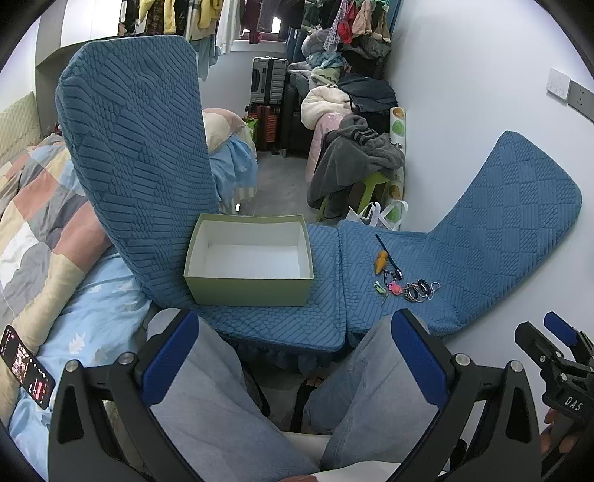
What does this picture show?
A person in light blue jeans sits in a cluttered bedroom facing two blue quilted chairs, one holding an open green box and the other a small pile of keyrings and charms, with black and blue gripper parts in the foreground.
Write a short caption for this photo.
An empty box and a pile of trinkets on blue quilted seats in a bedroom.
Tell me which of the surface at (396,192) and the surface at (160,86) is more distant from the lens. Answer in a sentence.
Of the surface at (396,192) and the surface at (160,86), the more distant from the viewpoint is the surface at (396,192).
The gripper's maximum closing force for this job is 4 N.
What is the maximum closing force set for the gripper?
The maximum closing force is 4 N.
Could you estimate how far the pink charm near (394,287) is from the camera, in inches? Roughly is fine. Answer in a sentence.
From the lens, the pink charm near (394,287) is about 21 inches away.
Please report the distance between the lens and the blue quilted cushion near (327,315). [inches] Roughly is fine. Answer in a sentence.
From the lens, the blue quilted cushion near (327,315) is about 19 inches away.
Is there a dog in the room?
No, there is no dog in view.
